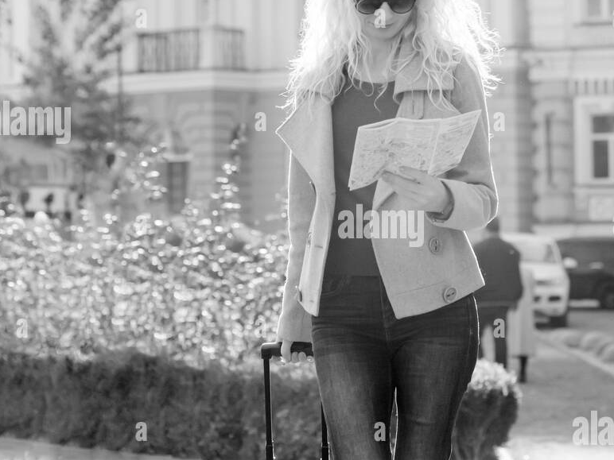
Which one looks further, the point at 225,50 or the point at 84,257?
the point at 225,50

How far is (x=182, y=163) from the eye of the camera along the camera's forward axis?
41793 millimetres

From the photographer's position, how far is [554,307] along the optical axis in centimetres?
2812

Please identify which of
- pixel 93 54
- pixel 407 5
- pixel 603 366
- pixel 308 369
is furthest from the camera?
pixel 93 54

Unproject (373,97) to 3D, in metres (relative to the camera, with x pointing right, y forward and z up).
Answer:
(0.20, 5.15, 0.39)

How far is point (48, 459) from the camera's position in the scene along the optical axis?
1110 centimetres

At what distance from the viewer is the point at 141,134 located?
40.2m

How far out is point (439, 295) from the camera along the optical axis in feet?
16.4

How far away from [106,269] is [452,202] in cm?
799

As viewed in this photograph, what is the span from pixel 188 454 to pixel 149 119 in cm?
3035

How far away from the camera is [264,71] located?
1633 inches

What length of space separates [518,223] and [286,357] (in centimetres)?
3238

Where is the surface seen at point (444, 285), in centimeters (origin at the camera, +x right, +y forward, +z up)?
(39, 502, -16)

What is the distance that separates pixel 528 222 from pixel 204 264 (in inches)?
1012

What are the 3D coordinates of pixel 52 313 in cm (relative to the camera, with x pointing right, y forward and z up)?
(-184, 1271, -60)

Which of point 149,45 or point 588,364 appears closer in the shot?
point 588,364

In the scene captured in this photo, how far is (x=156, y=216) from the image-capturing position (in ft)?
47.4

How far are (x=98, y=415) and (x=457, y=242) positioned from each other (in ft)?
22.5

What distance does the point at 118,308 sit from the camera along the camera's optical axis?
40.6 ft

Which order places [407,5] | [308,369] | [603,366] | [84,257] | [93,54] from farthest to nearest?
1. [93,54]
2. [603,366]
3. [84,257]
4. [308,369]
5. [407,5]

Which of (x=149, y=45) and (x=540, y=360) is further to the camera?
(x=149, y=45)

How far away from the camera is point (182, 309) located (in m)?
12.1

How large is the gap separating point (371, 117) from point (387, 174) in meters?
0.24
